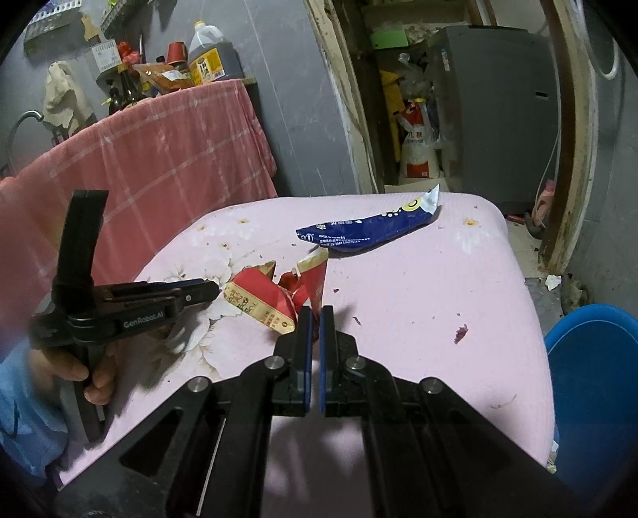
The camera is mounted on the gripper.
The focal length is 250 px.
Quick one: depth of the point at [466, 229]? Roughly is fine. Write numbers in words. Eighteen centimetres
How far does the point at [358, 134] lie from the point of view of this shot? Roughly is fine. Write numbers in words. Fifty-eight centimetres
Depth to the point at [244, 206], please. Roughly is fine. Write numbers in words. Thirty-five centimetres
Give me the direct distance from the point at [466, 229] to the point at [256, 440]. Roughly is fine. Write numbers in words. Twenty-one centimetres
